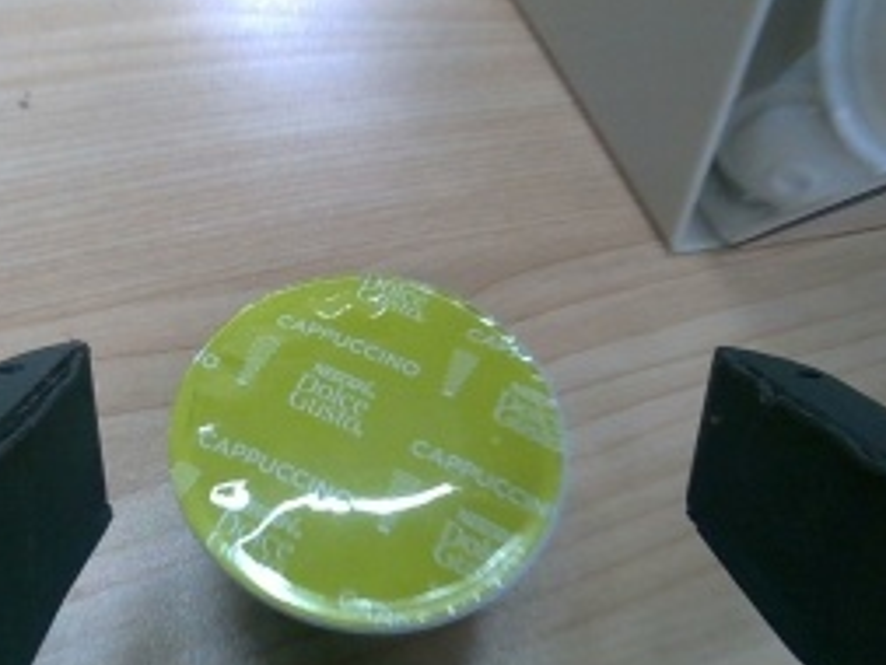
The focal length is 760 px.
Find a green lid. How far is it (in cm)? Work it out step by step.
Pixel: (369, 463)
Endpoints: (173, 455), (562, 455)
Span in pixels = 562 − 173 = 389 px
Real span ≈ 5.2 cm
Depth = focal length × real span ÷ span in pixels = 760 × 5.2 ÷ 389 = 10.2 cm
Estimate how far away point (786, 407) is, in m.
0.082
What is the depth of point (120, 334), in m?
0.152
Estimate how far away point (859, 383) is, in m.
0.156
